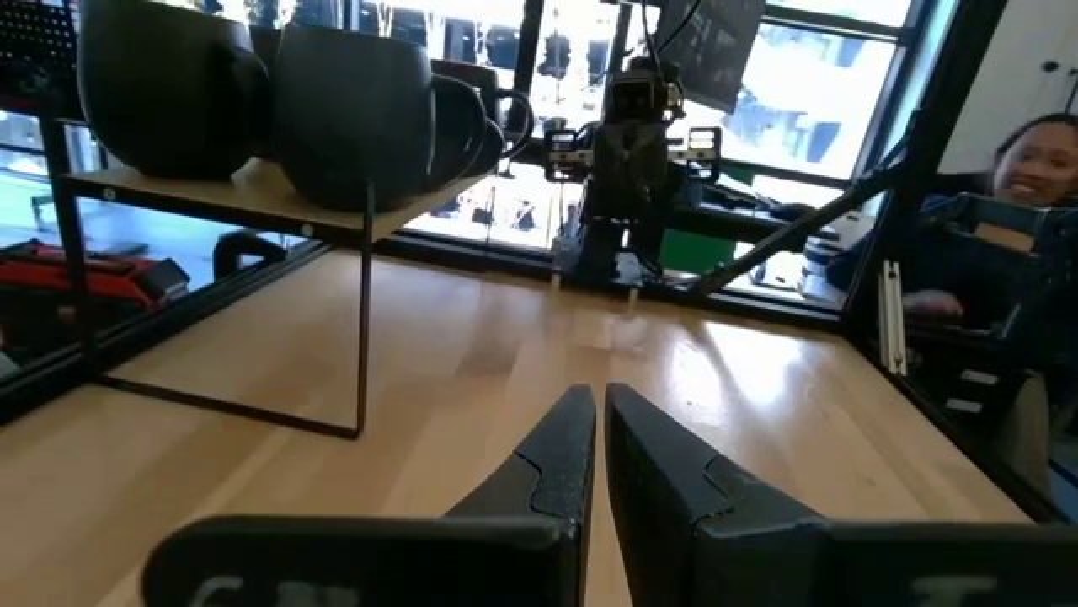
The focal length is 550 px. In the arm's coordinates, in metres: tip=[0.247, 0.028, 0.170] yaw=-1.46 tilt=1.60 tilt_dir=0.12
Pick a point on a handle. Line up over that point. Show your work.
Handle: at (458, 103)
Where the gripper would land: below the picture
Gap right in the picture ~ -0.082 m
Gap up in the picture ~ 0.306 m
Picture right, in the arm's axes = (cos(yaw), sin(yaw)) = (cos(-1.46), sin(-1.46)) = (0.111, -0.994)
Picture up, in the arm's axes = (-sin(yaw), cos(yaw)) = (0.994, 0.111)
Move = gap right * picture right + gap up * picture up = -0.082 * (0.111, -0.994) + 0.306 * (0.994, 0.111) = (0.295, 0.115) m
Target = tip + move = (0.247, 0.028) + (0.295, 0.115) = (0.542, 0.143) m
Length of the move = sqrt(0.295**2 + 0.115**2) = 0.317 m
Lined up before moving (within 0.02 m)? 0.317 >= 0.02, so no
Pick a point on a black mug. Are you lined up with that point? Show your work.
Black mug: at (357, 86)
Where the gripper would land: below the picture
Gap right in the picture ~ -0.132 m
Gap up in the picture ~ 0.245 m
Picture right, in the arm's axes = (cos(yaw), sin(yaw)) = (cos(-1.46), sin(-1.46)) = (0.111, -0.994)
Picture up, in the arm's axes = (-sin(yaw), cos(yaw)) = (0.994, 0.111)
Move = gap right * picture right + gap up * picture up = -0.132 * (0.111, -0.994) + 0.245 * (0.994, 0.111) = (0.229, 0.158) m
Target = tip + move = (0.247, 0.028) + (0.229, 0.158) = (0.476, 0.186) m
Length of the move = sqrt(0.229**2 + 0.158**2) = 0.278 m
Lined up (within 0.02 m)? 0.278 >= 0.02, so no
